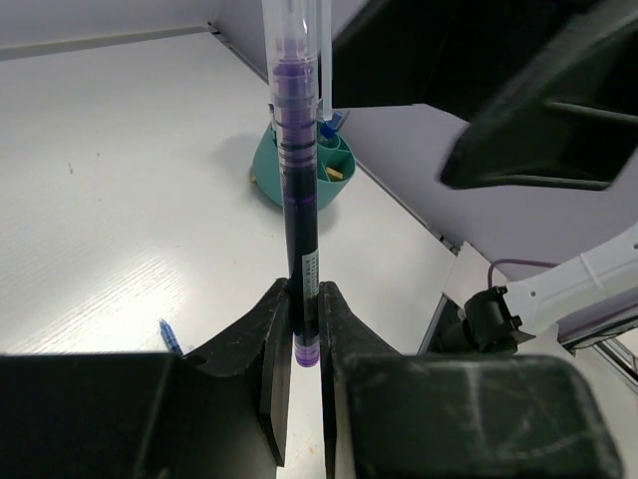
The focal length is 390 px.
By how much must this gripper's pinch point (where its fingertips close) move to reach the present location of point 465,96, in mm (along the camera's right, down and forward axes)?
(67, -80, 17)

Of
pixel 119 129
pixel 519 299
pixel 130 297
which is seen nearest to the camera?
pixel 130 297

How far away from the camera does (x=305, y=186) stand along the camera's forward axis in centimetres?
10.7

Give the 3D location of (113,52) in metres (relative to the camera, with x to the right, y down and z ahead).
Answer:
(-0.340, -0.314, 0.629)

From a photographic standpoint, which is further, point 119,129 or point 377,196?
point 377,196

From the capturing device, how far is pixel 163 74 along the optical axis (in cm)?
66.2

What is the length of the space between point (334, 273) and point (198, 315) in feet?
0.730

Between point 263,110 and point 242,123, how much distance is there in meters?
0.075

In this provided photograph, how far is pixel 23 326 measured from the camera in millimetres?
357

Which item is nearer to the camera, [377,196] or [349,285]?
[349,285]

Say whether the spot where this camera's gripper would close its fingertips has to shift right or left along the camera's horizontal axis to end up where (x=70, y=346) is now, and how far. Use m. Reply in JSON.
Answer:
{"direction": "left", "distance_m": 0.234}

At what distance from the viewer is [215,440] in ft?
0.178

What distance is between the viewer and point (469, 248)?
2.730ft

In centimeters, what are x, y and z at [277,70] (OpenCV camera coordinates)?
(-1.0, -4.1, 9.1)

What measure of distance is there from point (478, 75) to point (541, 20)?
27 mm

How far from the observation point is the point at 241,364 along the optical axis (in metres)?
0.071

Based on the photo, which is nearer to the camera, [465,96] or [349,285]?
[465,96]

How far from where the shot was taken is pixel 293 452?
419 millimetres

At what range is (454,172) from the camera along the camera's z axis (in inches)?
3.94

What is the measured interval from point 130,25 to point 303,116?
29.56 inches

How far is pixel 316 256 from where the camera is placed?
12.5 cm

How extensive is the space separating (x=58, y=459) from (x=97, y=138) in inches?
23.07

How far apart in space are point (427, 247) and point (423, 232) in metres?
0.040

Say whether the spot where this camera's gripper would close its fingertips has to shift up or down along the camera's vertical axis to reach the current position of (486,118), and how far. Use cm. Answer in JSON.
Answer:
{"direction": "up", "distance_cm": 4.8}

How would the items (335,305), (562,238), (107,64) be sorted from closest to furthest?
(335,305), (107,64), (562,238)

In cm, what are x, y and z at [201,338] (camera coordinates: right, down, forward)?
(-13.5, 10.5, 43.8)

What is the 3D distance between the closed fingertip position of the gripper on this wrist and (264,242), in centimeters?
42.0
